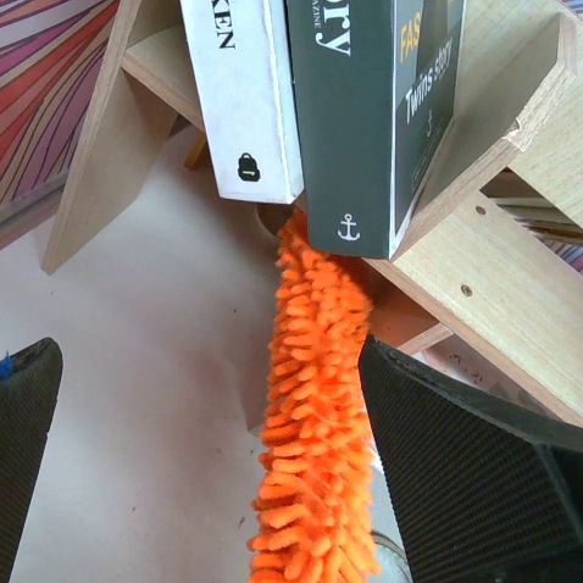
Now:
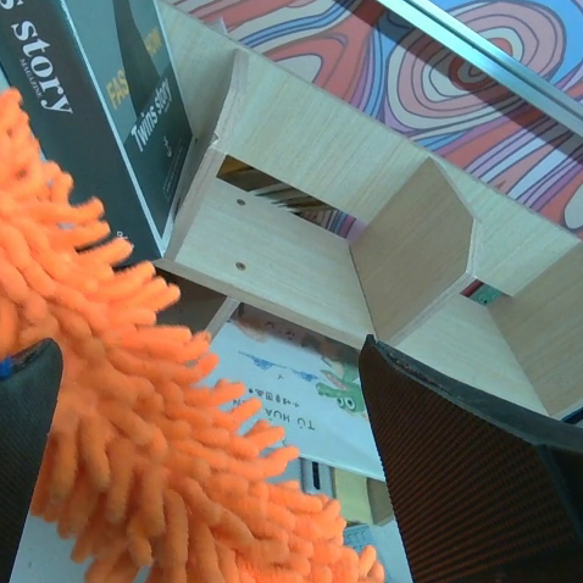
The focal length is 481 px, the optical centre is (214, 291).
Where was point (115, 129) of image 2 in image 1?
[394, 88]
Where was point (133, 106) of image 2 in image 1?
[416, 64]
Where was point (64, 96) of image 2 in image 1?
[347, 33]
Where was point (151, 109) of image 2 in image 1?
[430, 72]
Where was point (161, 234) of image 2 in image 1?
[396, 231]
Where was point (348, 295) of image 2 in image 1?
out of view
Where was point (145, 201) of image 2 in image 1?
[394, 187]
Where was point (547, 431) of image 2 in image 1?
on the gripper
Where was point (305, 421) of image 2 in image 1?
hidden
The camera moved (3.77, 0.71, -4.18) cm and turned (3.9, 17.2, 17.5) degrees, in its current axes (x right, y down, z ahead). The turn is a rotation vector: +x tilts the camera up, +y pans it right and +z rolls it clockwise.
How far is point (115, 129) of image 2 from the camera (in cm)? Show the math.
Same point in image 1: (394, 88)
Lens distortion: small
With the camera's turn undone = (394, 88) rotated by (-3.9, -17.2, -17.5) degrees = (183, 113)
Shift in x = 183 - 115 = 68 px
Pixels from centre = 183 - 214 = -31 px
Depth = (focal length * move right - pixels from centre * move ahead) / shift = (481 * 3.77 - (-31) * (-4.18)) / 68 = (1813.37 - 129.58) / 68 = 1683.79 / 68 = 24.8 cm
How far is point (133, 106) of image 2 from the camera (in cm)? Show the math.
Same point in image 1: (416, 64)
Lens distortion: small
With the camera's turn undone = (416, 64) rotated by (-3.9, -17.2, -17.5) degrees = (195, 89)
Shift in x = 195 - 133 = 62 px
Pixels from centre = 195 - 214 = -19 px
Depth = (focal length * move right - pixels from centre * move ahead) / shift = (481 * 3.77 - (-19) * (-4.18)) / 62 = (1813.37 - 79.42) / 62 = 1733.95 / 62 = 28.0 cm
